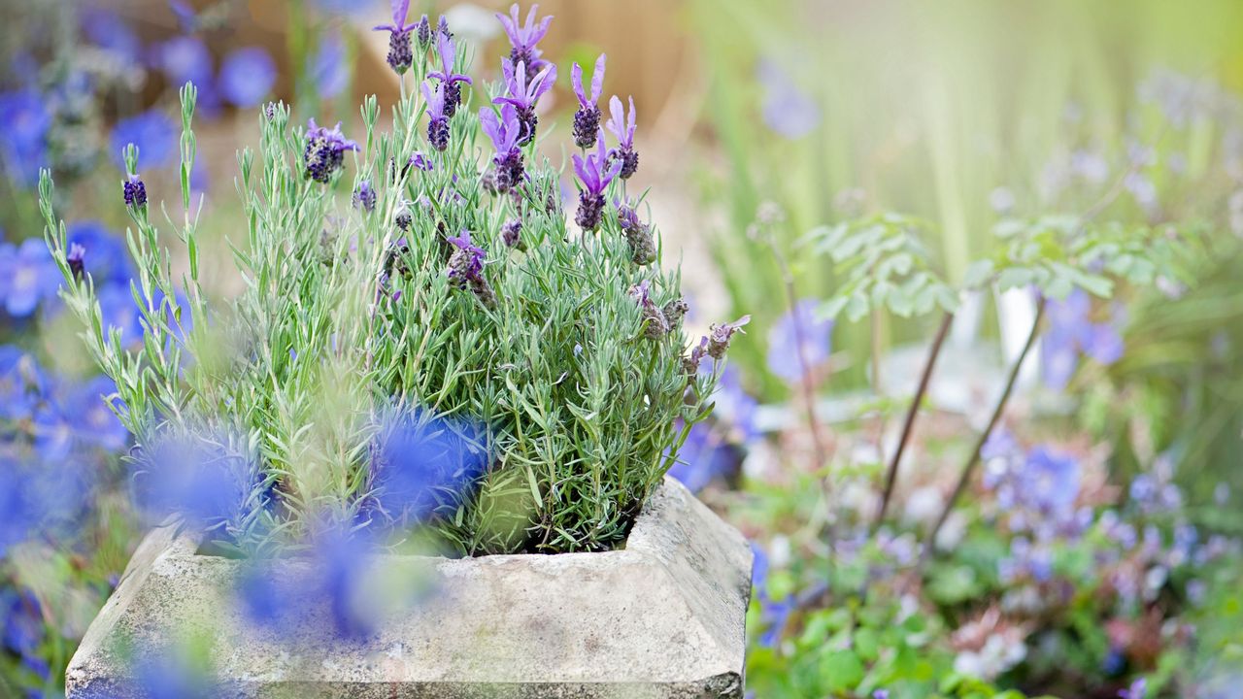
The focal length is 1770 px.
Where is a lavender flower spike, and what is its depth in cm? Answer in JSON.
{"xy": [593, 185], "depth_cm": 78.5}
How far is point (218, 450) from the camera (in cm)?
78.9
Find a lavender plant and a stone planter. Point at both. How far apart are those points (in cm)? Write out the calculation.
Lavender plant: at (403, 336), depth: about 78.6 cm
Stone planter: at (469, 623), depth: about 75.7 cm
Gap in the image plane: about 12.7 cm
Depth gap = 78.6 - 75.7 = 2.9 cm
Distance = sqrt(gap in the image plane^2 + depth gap^2) = sqrt(12.7^2 + 2.9^2) = 13.0 cm
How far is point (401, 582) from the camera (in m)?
0.763
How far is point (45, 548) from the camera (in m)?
1.098
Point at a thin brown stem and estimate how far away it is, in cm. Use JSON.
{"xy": [987, 432], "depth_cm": 111.1}
